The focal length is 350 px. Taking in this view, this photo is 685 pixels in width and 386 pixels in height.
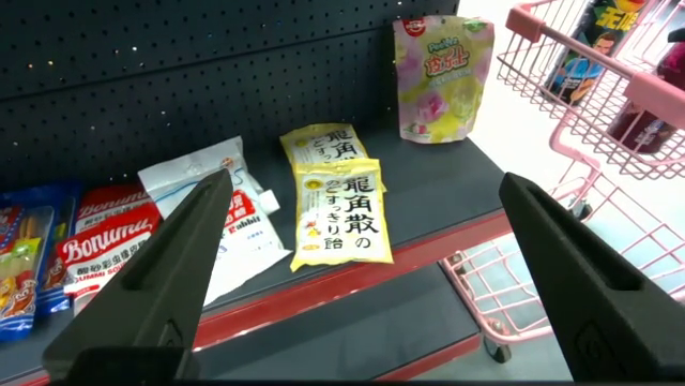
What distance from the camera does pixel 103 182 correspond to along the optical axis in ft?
1.852

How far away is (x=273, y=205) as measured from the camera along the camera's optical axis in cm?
50.8

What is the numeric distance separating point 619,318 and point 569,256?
2.0 cm

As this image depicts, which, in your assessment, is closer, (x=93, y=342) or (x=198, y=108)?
(x=93, y=342)

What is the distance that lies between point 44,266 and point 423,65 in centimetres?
60.2

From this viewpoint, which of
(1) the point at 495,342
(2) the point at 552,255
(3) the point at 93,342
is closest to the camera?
(3) the point at 93,342

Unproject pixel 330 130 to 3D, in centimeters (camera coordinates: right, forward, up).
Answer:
(-1.9, 63.1, 12.6)

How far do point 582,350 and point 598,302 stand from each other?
15mm

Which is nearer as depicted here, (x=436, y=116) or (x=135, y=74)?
(x=135, y=74)

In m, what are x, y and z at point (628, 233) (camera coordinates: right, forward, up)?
(0.985, 1.185, -0.111)

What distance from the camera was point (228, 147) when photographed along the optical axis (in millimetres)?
527

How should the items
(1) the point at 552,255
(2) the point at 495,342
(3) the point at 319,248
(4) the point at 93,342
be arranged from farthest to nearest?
(2) the point at 495,342 > (3) the point at 319,248 > (1) the point at 552,255 > (4) the point at 93,342

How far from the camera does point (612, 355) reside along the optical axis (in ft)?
0.250

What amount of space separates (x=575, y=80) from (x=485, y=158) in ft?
0.554

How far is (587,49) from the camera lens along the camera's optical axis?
1.396 feet

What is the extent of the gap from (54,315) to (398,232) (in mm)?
441

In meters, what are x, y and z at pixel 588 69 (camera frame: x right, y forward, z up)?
(0.356, 0.497, 0.189)

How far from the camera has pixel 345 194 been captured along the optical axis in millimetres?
514

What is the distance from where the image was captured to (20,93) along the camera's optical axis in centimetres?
44.2

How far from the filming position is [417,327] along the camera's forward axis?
79.6 centimetres

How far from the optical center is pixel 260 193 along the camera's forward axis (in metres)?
0.539

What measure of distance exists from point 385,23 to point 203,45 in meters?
0.283

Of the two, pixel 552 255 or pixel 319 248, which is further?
pixel 319 248
